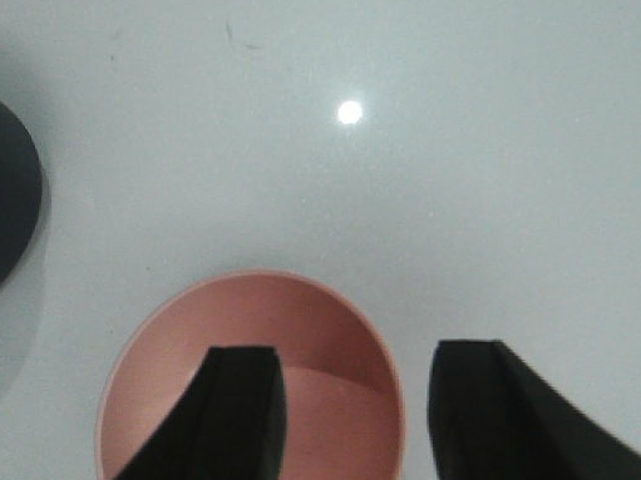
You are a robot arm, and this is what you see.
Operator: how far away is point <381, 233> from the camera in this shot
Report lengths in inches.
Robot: 14 inches
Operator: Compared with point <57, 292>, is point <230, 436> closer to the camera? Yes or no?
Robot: Yes
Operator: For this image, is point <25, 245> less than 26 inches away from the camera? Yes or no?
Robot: Yes
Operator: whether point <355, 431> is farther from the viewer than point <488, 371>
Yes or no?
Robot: Yes
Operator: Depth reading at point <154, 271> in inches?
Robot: 14 inches
